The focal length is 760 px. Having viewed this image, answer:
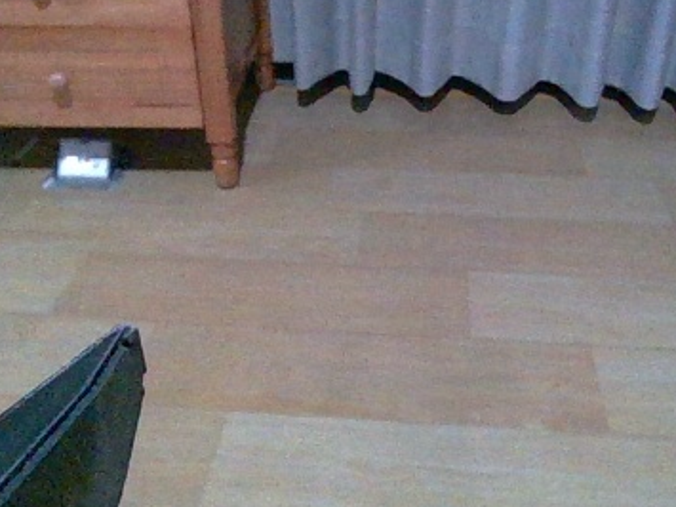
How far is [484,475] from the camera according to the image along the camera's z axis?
73.7 cm

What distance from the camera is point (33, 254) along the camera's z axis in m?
1.04

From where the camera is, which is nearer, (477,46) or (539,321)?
(539,321)

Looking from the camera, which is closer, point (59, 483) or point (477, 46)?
point (59, 483)

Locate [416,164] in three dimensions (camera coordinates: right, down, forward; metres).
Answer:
(0.126, -0.143, 1.209)

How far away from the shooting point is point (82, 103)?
40.54 inches

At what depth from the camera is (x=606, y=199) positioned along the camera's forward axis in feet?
3.70

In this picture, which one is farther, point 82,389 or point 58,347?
point 58,347

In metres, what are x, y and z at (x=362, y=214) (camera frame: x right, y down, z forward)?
(0.037, -0.058, 1.107)

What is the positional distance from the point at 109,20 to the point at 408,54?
47.9 cm

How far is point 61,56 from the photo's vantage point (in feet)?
3.27

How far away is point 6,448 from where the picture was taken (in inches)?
3.14

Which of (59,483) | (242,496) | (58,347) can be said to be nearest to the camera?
(59,483)

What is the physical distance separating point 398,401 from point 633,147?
0.68 meters

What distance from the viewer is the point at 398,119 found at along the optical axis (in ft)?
4.33

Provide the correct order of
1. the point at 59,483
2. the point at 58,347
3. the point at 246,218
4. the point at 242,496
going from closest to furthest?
the point at 59,483 < the point at 242,496 < the point at 58,347 < the point at 246,218

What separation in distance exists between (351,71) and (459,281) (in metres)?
0.45

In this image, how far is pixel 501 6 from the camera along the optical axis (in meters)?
1.15

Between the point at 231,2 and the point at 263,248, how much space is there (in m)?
0.34

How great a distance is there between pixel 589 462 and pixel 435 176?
1.822 feet

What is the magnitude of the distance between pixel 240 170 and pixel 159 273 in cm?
26.2

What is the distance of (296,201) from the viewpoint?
44.70 inches

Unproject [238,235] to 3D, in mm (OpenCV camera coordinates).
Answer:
(-136, -27, 1067)
